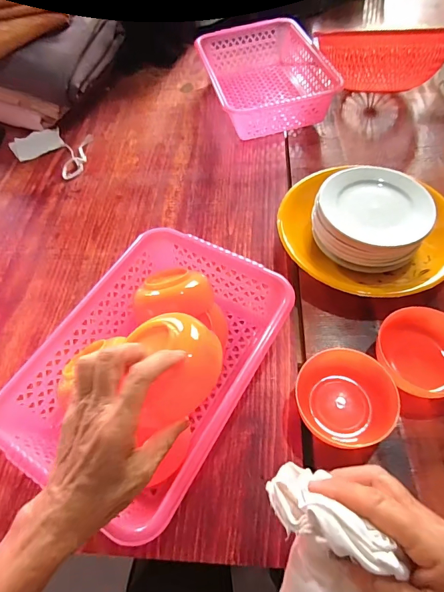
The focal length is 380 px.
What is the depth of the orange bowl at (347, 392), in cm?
41.5
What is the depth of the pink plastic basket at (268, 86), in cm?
75.0
